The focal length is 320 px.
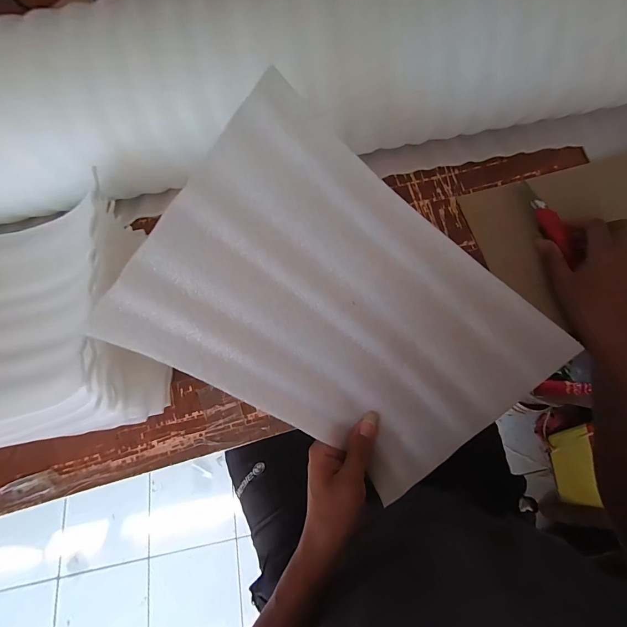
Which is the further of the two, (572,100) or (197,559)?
(197,559)

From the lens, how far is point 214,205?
244 mm

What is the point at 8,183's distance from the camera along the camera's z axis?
1.339ft

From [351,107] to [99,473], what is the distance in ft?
1.71

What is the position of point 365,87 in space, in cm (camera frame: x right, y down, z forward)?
(6.0, -25.8, 35.7)

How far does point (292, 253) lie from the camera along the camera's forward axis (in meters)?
0.28

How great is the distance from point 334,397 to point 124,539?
4.458 ft

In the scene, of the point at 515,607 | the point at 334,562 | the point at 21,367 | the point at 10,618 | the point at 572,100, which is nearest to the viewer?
the point at 334,562

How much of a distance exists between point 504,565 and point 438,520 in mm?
79

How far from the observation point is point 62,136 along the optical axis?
365 mm

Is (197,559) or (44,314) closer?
(44,314)

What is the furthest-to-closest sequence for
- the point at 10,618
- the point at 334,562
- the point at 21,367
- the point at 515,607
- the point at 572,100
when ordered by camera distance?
1. the point at 10,618
2. the point at 21,367
3. the point at 572,100
4. the point at 515,607
5. the point at 334,562

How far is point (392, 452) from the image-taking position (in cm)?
32.5

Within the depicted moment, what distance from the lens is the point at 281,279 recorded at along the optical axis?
0.28 metres

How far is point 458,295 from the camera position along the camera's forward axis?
11.06 inches

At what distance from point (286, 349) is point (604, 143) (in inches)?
24.77

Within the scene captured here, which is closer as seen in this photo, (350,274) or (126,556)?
(350,274)

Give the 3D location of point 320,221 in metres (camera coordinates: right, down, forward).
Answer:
(0.007, -0.079, 0.275)

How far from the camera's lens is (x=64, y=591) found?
120.1 centimetres

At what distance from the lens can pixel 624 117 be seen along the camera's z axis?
45.4 cm

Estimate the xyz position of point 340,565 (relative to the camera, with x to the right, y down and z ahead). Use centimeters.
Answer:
(2.6, 22.4, 28.3)

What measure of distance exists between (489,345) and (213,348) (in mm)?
250

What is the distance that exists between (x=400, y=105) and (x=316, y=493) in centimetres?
43.8
